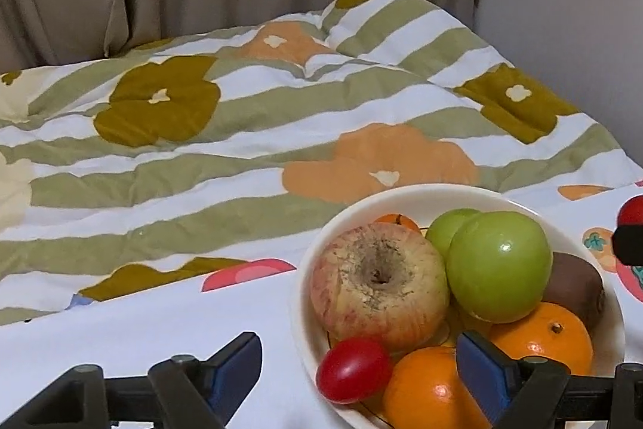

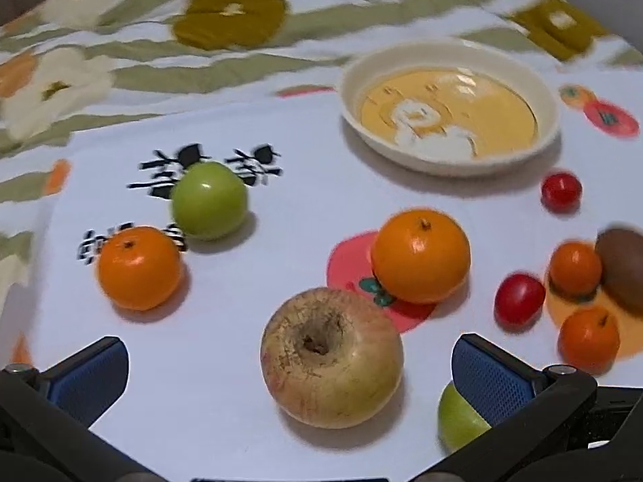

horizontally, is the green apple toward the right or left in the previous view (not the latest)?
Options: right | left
right
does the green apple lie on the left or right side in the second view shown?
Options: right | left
left
